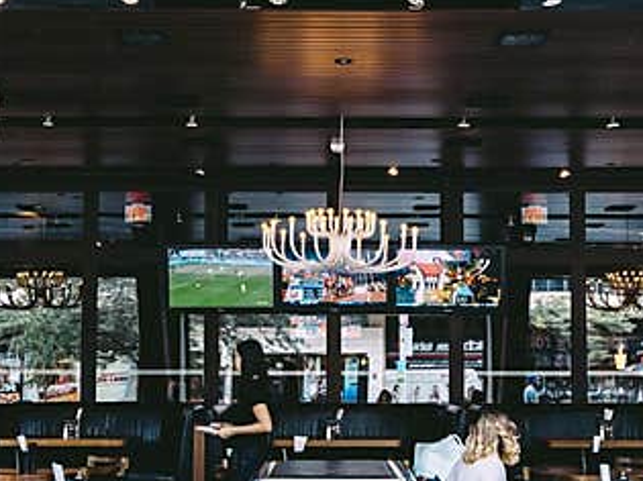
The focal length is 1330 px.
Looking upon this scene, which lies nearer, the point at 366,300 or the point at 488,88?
the point at 488,88

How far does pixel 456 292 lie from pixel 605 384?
1.97m

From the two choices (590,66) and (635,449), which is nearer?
(590,66)

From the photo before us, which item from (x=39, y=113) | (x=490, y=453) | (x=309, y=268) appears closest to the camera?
(x=490, y=453)

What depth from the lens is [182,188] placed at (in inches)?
568

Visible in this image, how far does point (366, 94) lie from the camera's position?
1021 cm

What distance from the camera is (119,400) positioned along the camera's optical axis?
1480 centimetres

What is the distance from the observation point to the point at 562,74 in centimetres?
937

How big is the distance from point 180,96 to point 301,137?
204cm

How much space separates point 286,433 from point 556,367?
140 inches

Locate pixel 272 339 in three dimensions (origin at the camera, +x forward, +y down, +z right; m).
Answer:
(14.94, 1.11, -0.55)

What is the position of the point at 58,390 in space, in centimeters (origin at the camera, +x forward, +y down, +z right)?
(1491, 168, -294)

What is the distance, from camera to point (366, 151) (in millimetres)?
12832

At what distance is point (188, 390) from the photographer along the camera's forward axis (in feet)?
49.1

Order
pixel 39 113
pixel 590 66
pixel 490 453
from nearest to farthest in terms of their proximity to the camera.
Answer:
pixel 490 453, pixel 590 66, pixel 39 113

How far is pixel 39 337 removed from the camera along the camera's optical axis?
1493cm

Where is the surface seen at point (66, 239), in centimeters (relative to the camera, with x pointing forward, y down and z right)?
(1461, -1, -279)

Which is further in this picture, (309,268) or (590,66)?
(309,268)

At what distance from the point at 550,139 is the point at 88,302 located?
549 cm

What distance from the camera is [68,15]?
775 cm

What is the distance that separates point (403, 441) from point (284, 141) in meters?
2.96

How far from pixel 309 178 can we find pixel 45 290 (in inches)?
127

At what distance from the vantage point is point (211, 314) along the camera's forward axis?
14.9 m
